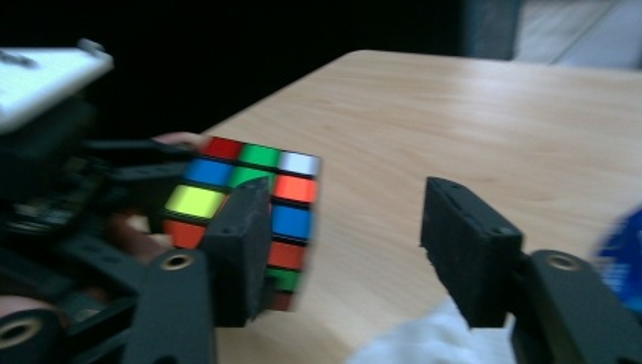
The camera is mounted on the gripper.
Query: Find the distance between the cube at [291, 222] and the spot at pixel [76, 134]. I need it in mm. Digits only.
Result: 96
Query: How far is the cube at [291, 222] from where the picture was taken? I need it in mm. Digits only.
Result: 140
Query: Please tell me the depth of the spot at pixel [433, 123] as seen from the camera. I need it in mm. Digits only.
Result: 373
